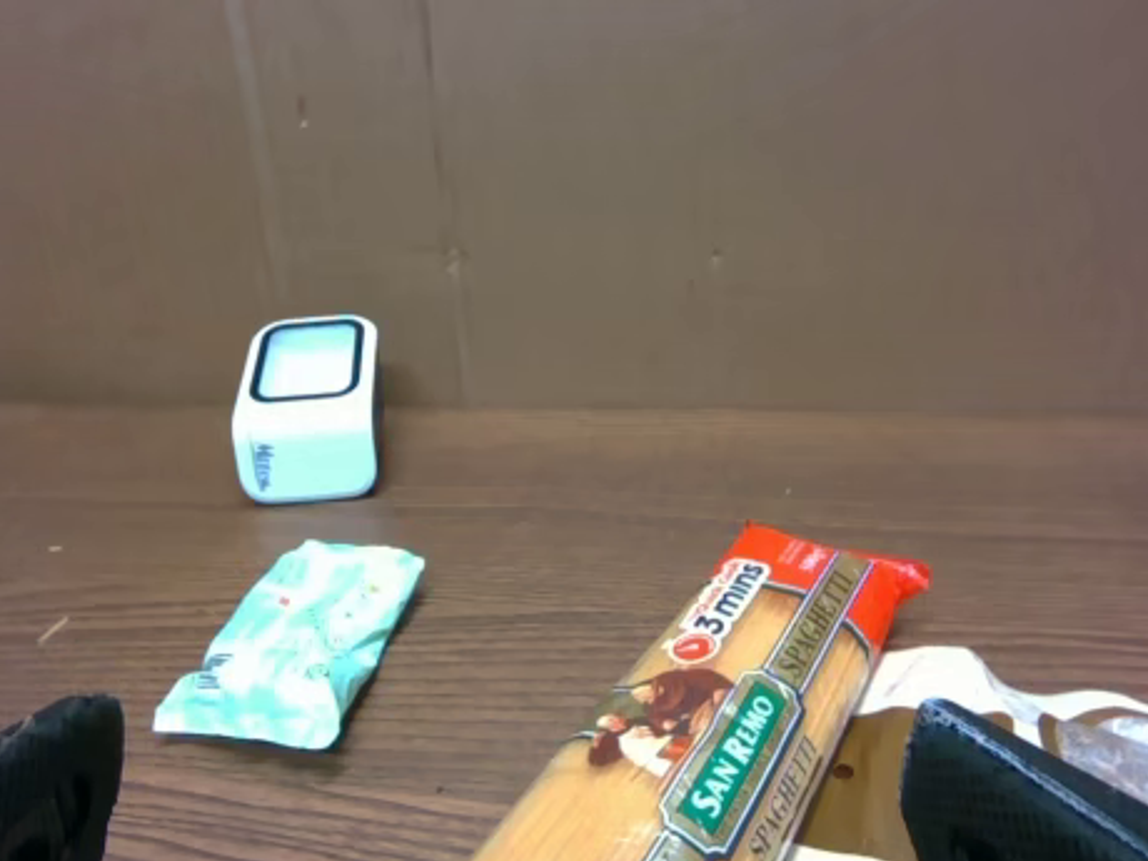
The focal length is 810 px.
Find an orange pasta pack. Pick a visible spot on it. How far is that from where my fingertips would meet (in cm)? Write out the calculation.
Where the fingertips would meet: pixel (505, 742), depth ≈ 9.5 cm
Orange pasta pack: pixel (660, 809), depth ≈ 26.0 cm
Forward = object depth − fingertip depth = 26.0 − 9.5 = 16.5 cm
Right of the fingertips ≈ 5.0 cm
Down from the fingertips ≈ 8.3 cm
Straight-line distance = √(forward² + right² + down²) = √(16.5² + 5.0² + 8.3²) = 19.1 cm
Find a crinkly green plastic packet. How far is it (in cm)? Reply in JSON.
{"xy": [295, 650], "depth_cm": 35.3}
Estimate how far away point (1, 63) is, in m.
0.62
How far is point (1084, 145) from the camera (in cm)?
50.3
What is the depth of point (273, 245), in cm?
64.0
